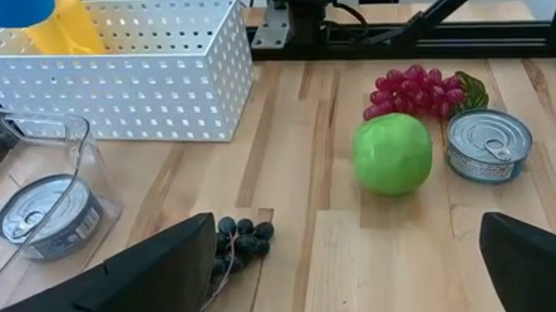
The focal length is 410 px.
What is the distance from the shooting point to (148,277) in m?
0.07

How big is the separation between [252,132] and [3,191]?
297 millimetres

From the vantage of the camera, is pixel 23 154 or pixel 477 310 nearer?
pixel 477 310

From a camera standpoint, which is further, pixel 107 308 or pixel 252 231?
pixel 252 231

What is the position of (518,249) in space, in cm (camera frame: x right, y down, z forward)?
(5.3, 2.1, 8.5)

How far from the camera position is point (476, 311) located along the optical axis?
316mm

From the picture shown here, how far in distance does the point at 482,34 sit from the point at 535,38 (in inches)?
2.85

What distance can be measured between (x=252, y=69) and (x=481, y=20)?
36.8 cm

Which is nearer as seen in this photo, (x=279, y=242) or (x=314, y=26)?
(x=279, y=242)

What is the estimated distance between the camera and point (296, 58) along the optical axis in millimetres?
621

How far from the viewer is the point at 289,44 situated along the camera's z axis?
0.61 m

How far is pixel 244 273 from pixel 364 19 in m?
0.45

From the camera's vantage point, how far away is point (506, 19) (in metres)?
0.61

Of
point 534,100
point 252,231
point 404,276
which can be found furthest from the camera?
point 534,100

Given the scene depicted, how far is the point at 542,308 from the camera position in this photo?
7.8 cm

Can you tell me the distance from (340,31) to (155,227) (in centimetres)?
39.9

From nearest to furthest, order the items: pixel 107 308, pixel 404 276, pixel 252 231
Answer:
pixel 107 308 → pixel 404 276 → pixel 252 231

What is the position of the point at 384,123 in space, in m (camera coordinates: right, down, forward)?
(0.102, -0.031, 0.381)

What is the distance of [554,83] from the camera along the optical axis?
0.50m

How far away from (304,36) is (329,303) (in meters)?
0.40

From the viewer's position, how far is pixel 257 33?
649 millimetres

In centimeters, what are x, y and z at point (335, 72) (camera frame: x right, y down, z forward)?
(8.4, -12.2, 58.4)

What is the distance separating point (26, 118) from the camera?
1.756ft
